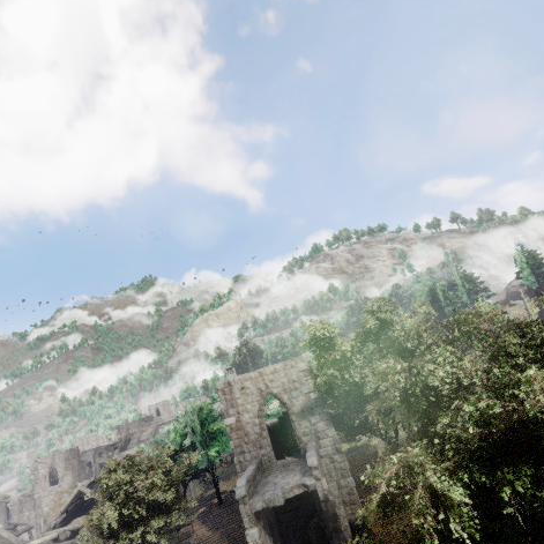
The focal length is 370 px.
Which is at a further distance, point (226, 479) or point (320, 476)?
point (226, 479)

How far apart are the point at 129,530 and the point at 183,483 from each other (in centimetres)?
1589

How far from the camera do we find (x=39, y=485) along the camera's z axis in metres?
52.7

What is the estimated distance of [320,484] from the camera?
16.8 meters

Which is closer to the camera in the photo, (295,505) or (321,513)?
(321,513)

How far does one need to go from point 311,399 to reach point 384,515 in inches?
475

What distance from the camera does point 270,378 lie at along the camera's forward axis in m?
22.7

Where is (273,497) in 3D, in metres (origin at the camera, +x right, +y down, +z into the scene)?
(-0.05, 9.65, 16.19)

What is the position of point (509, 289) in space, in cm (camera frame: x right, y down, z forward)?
(4776, 387, 8076)

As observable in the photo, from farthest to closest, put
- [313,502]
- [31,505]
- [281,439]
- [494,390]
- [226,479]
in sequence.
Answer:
1. [31,505]
2. [226,479]
3. [281,439]
4. [313,502]
5. [494,390]

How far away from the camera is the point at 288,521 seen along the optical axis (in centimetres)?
2075

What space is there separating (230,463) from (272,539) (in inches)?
1812

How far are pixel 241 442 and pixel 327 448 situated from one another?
15.9ft

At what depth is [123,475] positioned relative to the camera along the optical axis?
20.2 metres

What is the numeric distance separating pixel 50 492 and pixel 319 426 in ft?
172

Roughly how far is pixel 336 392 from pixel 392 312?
5.90 metres

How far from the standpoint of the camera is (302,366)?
22713 mm

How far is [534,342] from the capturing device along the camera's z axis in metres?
11.9

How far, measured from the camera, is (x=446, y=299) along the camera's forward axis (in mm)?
48652

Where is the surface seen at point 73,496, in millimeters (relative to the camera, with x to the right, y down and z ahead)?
(-18698, 21185, 33741)

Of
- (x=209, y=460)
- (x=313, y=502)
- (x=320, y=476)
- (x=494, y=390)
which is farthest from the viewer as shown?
(x=209, y=460)

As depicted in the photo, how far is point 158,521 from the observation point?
2062 cm
